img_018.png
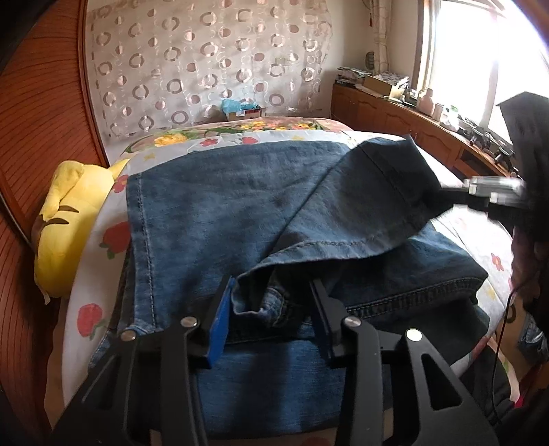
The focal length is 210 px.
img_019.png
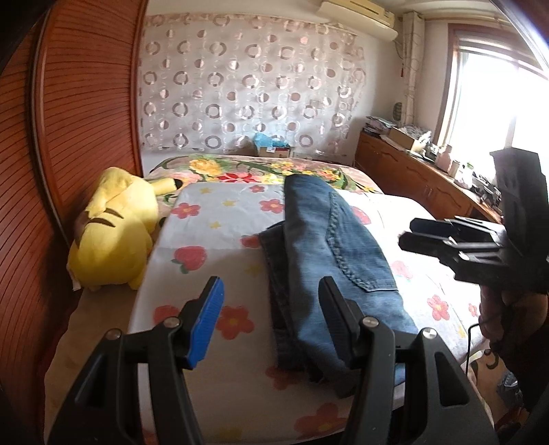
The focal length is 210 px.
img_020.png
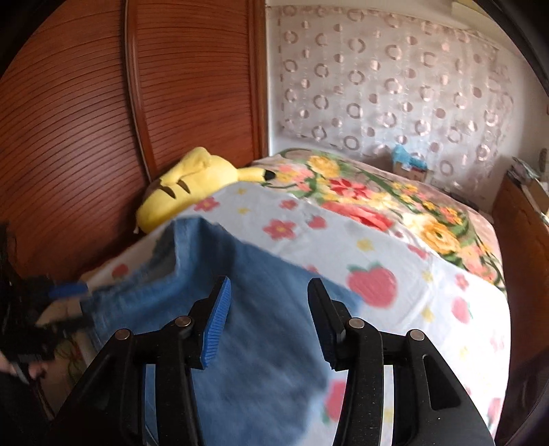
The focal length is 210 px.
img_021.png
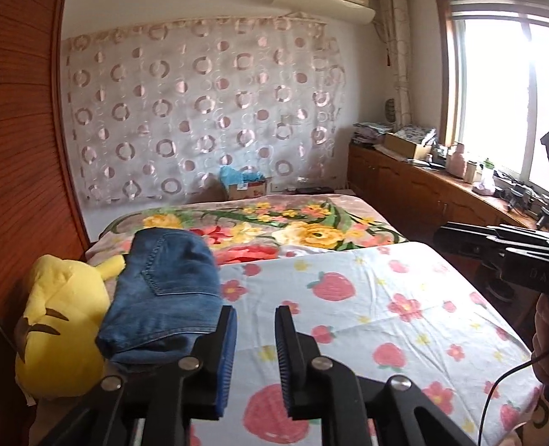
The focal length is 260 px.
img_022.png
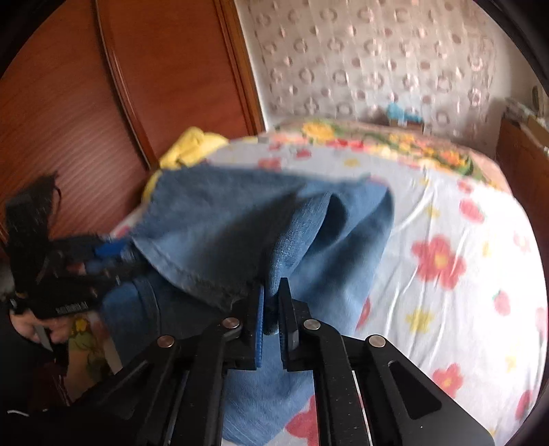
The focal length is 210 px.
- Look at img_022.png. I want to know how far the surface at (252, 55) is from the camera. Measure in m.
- 1.611 meters
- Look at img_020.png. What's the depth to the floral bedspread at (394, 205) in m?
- 0.885 meters
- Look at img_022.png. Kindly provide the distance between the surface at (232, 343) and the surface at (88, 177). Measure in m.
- 0.845 meters
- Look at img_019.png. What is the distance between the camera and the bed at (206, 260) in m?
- 0.282 meters
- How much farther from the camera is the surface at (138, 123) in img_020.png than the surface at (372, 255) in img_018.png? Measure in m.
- 0.454 meters
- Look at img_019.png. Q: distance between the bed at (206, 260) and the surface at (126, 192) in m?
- 0.399 meters
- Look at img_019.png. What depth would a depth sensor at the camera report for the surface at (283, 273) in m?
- 0.257 meters
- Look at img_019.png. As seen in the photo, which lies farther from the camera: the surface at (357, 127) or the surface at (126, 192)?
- the surface at (357, 127)
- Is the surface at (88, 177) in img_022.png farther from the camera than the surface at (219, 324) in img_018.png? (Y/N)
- Y
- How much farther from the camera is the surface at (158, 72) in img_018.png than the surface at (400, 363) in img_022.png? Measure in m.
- 1.182 meters
